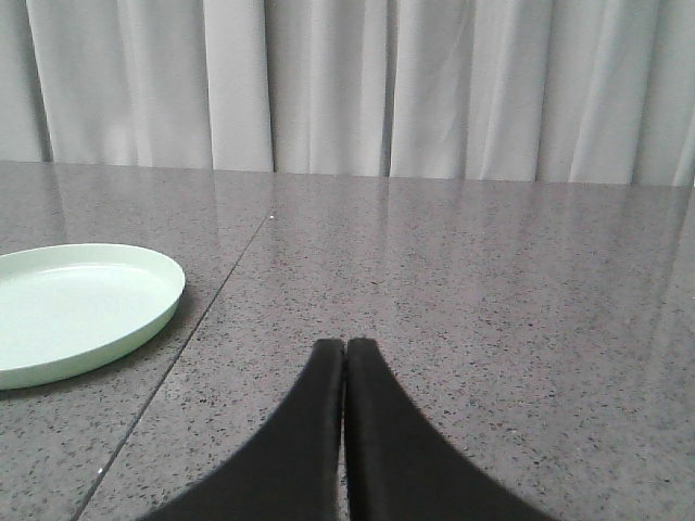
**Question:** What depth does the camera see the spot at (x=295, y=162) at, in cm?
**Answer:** Around 79.0 centimetres.

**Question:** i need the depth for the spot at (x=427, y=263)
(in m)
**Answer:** The depth is 0.493 metres.

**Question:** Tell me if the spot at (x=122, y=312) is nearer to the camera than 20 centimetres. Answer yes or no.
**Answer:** no

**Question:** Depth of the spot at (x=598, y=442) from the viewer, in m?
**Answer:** Approximately 0.280 metres.

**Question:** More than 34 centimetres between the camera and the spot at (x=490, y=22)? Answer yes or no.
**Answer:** yes

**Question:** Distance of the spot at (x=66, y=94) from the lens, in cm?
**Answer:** It's roughly 76.8 centimetres from the lens.

